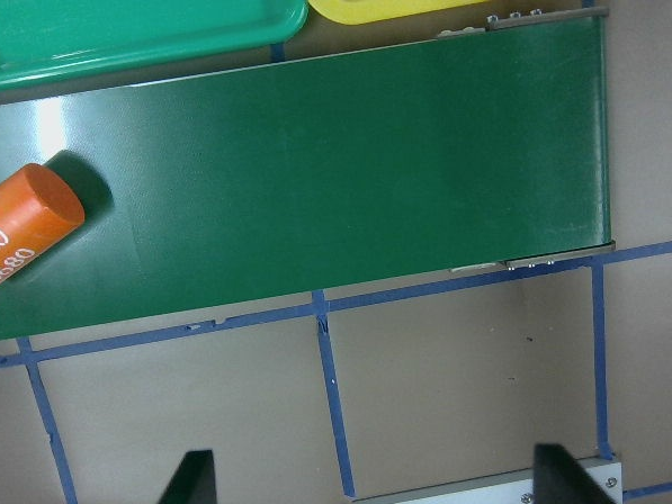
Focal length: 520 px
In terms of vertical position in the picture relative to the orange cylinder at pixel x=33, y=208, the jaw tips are further down.
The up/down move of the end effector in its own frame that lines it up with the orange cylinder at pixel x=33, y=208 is 7.7 cm up.
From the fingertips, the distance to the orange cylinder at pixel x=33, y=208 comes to 26.2 cm.
